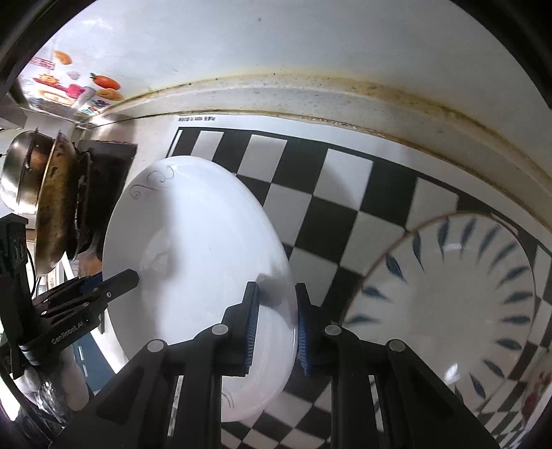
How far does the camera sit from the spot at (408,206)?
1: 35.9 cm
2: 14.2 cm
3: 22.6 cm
2
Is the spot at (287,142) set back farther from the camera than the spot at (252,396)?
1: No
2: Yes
2
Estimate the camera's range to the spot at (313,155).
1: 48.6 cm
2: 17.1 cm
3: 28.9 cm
2
